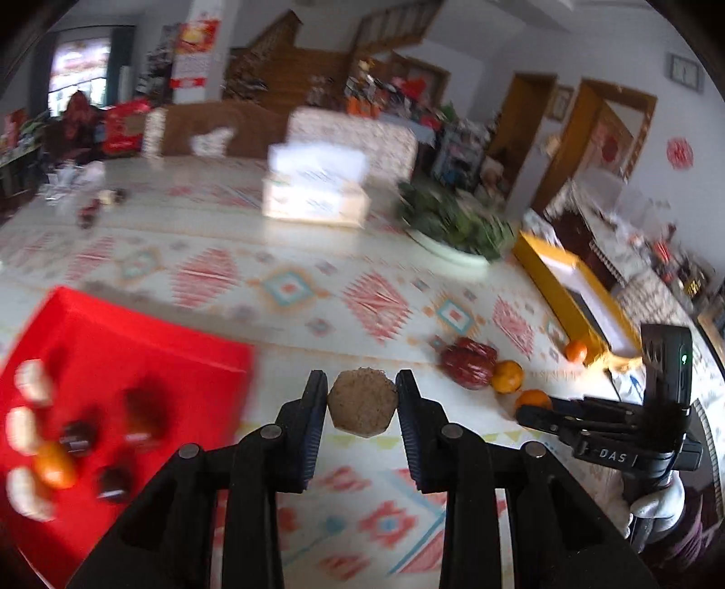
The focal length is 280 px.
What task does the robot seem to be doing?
It seems to be sorting small food-like items between the table and a tray.
Verify: the spot at column 519, row 115 has smaller depth from the camera than the spot at column 413, row 449.
no
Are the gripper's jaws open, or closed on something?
Closed on a small object
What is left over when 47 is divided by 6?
The remainder is 5, because 6 times 7 is 42.
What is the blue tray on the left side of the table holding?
The tray is red, not blue; it holds several small pale, dark and orange items.
camera to the red tray near column 135, row 335 distance pls
Give it in inches. Roughly is fine. Leave out the unit.
7
